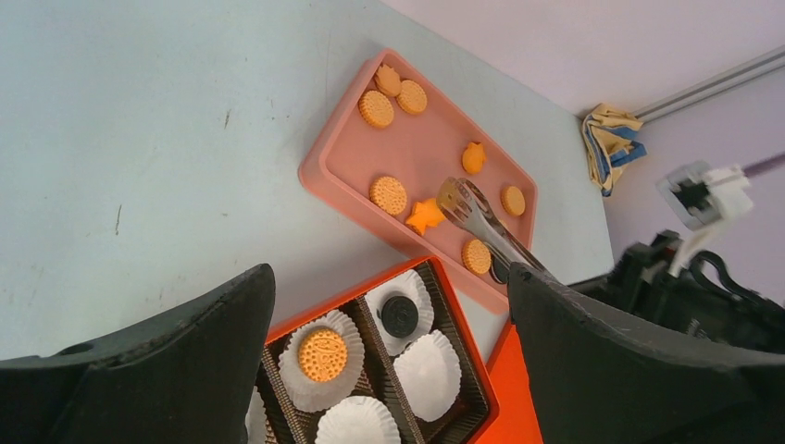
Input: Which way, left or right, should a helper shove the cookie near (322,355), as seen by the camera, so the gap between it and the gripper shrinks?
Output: right
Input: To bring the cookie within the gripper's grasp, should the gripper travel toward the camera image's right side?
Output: no
